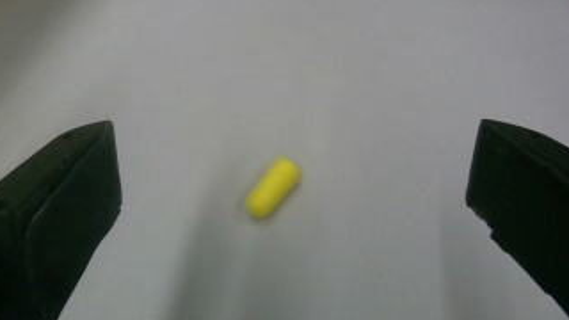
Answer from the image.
Operator: Let's figure out how wide the capsule at (272, 189) is. [millimetres]
Robot: The true width of the capsule at (272, 189) is 13 millimetres.
Operator: How long is the capsule at (272, 189) from one end to the other? [millimetres]
Robot: At its longest, the capsule at (272, 189) measures roughly 26 millimetres.
Operator: Compute the depth of the capsule at (272, 189) in camera coordinates. [millimetres]
Robot: Looking through the camera, the capsule at (272, 189) is about 148 millimetres away.
